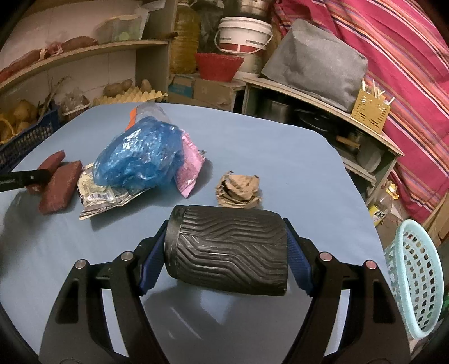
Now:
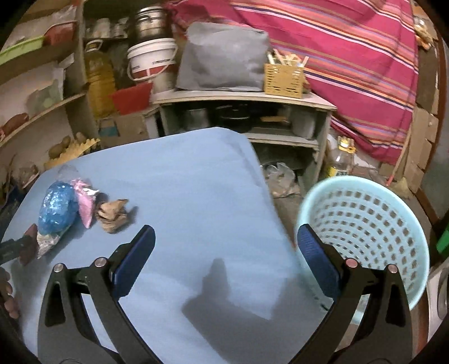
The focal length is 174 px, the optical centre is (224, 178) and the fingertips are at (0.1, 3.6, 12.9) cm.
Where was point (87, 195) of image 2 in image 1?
[197, 152]
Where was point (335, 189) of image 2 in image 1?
[406, 229]
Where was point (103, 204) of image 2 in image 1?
[234, 176]
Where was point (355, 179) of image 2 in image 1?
[417, 225]
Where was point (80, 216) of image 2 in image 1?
[177, 177]
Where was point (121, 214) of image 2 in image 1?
[256, 195]
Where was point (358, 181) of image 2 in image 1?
[419, 228]
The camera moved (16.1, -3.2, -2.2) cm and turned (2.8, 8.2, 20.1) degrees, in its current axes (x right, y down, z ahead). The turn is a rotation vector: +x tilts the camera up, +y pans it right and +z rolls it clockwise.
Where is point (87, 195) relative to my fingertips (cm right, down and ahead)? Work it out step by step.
In image 1: (197, 152)
Lens distortion: too large to triangulate
Depth by eye ≈ 22.3 cm
Right of the camera ≈ -23.0 cm
Down from the camera ≈ 2.8 cm
From the fingertips = (right, down, depth) − fingertips = (-23.0, 2.8, 22.3) − (0.1, 3.6, 12.9) = (-23.1, -0.8, 9.4) cm
Between the fingers? no
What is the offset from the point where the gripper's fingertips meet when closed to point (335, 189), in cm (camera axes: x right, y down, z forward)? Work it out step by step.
In image 1: (406, 229)
Lens distortion: too large to triangulate
Depth by eye ≈ 25.2 cm
Right of the camera ≈ 18.9 cm
Down from the camera ≈ 1.8 cm
From the fingertips = (right, down, depth) − fingertips = (18.9, 1.8, 25.2) − (0.1, 3.6, 12.9) = (18.8, -1.8, 12.3) cm
Between the fingers? no
